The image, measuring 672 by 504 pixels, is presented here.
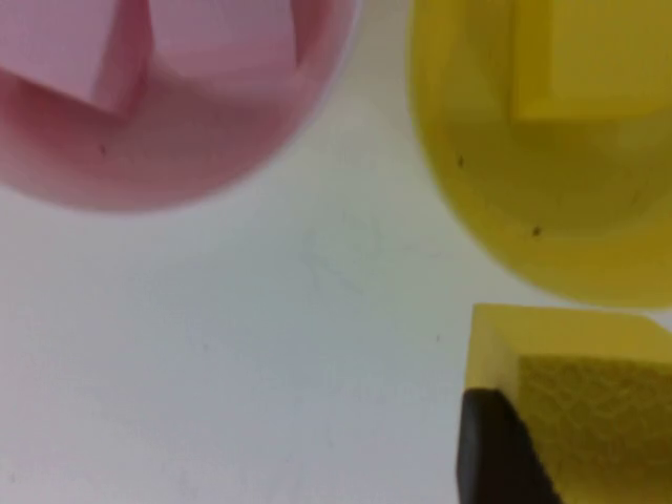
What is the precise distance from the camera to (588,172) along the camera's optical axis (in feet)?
0.688

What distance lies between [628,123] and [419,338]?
0.097 metres

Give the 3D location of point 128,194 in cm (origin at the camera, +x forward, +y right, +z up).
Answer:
(20.1, -6.3, 2.0)

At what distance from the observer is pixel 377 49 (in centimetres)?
20.5

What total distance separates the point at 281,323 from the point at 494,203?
0.081 m

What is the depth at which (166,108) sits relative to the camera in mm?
203

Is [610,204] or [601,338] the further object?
[610,204]

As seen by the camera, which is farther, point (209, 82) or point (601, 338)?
point (209, 82)

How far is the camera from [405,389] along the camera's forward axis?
21.6cm

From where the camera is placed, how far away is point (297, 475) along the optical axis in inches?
8.52

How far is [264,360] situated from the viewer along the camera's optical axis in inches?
8.38

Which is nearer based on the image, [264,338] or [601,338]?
[601,338]

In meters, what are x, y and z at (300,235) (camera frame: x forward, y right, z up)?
(0.210, -0.009, 0.008)

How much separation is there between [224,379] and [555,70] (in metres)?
0.140

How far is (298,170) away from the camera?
0.680ft

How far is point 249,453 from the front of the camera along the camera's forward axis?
0.215 meters

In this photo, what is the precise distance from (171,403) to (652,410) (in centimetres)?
15.2

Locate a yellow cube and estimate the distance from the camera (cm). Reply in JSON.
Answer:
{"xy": [571, 394], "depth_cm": 10.7}
